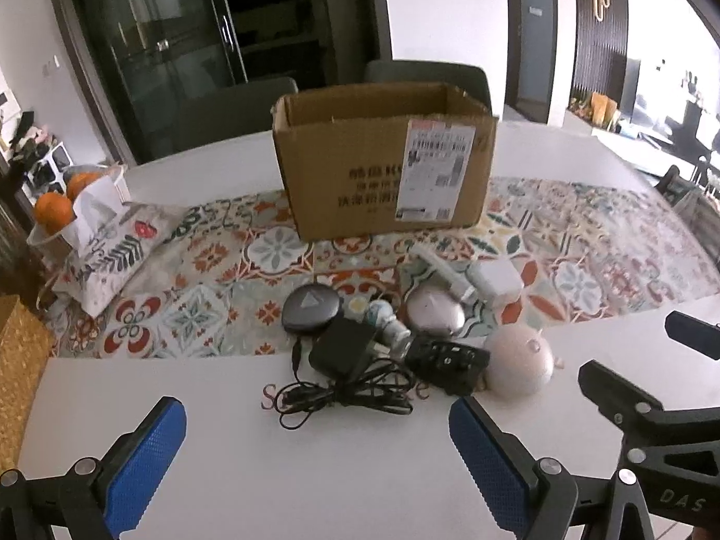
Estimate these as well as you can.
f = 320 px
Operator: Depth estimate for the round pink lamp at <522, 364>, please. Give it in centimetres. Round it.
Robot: I'd estimate 22 cm.
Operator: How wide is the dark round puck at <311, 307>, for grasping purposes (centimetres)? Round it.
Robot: Just about 6 cm.
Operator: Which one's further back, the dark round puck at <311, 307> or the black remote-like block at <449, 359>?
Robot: I think the dark round puck.
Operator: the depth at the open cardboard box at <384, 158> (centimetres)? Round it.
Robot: Roughly 30 cm from the viewpoint.
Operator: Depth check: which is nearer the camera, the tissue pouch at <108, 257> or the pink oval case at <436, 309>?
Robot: Pretty sure it's the pink oval case.
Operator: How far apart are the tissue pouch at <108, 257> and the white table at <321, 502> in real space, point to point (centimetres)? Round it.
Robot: approx 40 cm
